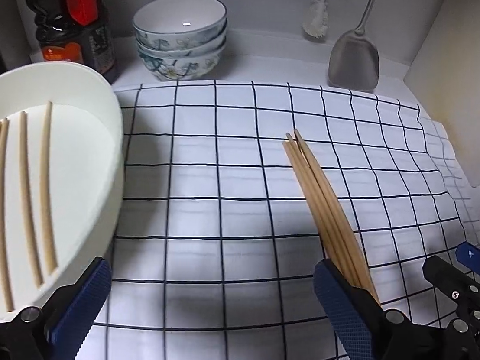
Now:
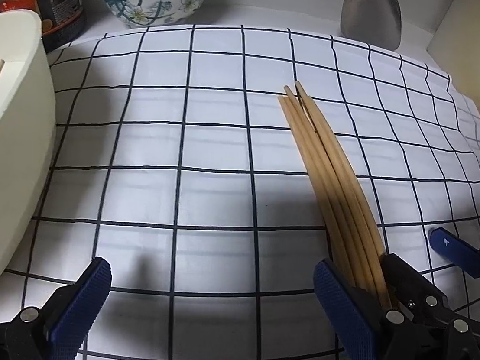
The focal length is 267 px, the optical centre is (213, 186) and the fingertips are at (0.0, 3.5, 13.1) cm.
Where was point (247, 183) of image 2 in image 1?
[265, 207]
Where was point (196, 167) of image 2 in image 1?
[230, 197]
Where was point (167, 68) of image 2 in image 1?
[199, 120]
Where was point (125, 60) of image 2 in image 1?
[165, 112]
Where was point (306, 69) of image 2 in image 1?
[301, 118]
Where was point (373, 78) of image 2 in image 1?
[354, 119]
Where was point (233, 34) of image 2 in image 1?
[246, 90]
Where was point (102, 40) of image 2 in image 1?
[140, 91]
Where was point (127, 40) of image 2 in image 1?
[163, 92]
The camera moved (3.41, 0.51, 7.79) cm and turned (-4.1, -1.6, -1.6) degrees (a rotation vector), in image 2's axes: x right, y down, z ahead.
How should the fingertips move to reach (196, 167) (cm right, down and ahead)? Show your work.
Same point in image 1: (230, 197)
Lens distortion: small
Corrected for the turn = (230, 197) rotated by (4.1, 1.6, 1.6) degrees = (237, 178)
Parallax in x = 237 - 196 = 41 px
Pixels from centre = 237 - 213 = 24 px
Depth = (focal length * move right - pixels from centre * move ahead) / parallax = (267 * 3.41 - 24 * 7.79) / 41 = (910.47 - 186.96) / 41 = 723.51 / 41 = 17.6 cm
Right of the camera = (x - centre x) * depth / focal length = (196 - 213) * 17.6 / 267 = -1.1 cm
Down from the camera = (y - centre y) * depth / focal length = (167 - 186) * 17.6 / 267 = -1.3 cm
Offset = (right, down, depth) - fingertips = (-1.1, -1.3, 17.6) - (0.0, 3.5, 13.1) = (-1.1, -4.8, 4.5) cm
If I closed now, would that point be between the fingertips? no
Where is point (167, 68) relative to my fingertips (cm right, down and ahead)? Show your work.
Same point in image 1: (199, 120)
Lens distortion: too large to triangulate
Depth: about 20.9 cm
Right of the camera: about -3.9 cm
Down from the camera: about -10.1 cm
Offset = (right, down, depth) - fingertips = (-3.9, -10.1, 20.9) - (0.0, 3.5, 13.1) = (-3.9, -13.6, 7.8) cm
If I closed now, would that point be between the fingertips? no
